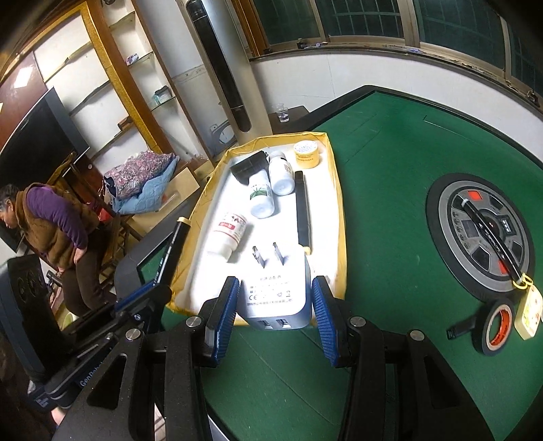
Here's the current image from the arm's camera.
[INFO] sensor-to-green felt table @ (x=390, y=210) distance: 23 cm.
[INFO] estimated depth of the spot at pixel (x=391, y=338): 6 cm.
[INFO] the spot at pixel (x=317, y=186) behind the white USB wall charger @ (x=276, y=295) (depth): 17 cm.
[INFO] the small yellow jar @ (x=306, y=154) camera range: 29 cm.
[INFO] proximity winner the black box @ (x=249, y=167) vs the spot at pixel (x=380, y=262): The spot at pixel (x=380, y=262).
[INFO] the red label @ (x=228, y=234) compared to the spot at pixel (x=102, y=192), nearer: The red label @ (x=228, y=234).
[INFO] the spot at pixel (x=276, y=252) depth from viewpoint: 11 cm.
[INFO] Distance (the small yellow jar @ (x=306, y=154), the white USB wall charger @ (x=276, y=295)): 24 cm.
